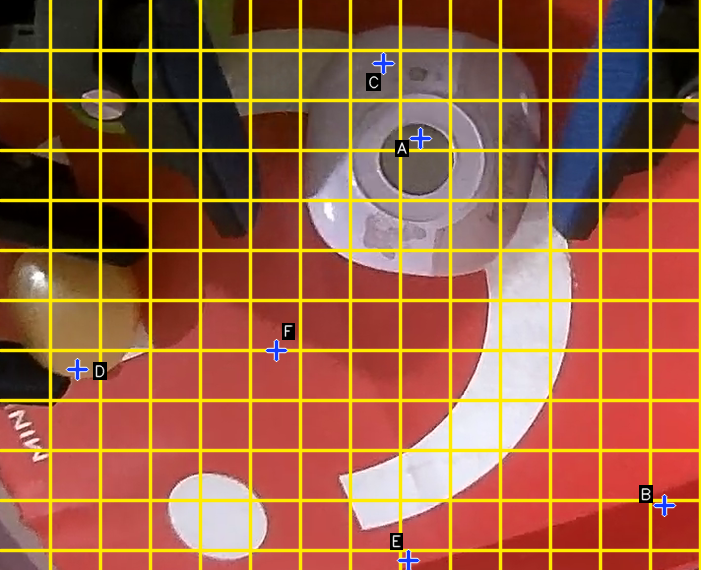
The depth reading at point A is eleven centimetres.
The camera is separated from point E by sixteen centimetres.
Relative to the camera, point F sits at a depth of fifteen centimetres.
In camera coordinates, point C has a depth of eleven centimetres.
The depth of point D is fourteen centimetres.
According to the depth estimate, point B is fourteen centimetres from the camera.
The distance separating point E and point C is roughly thirteen centimetres.
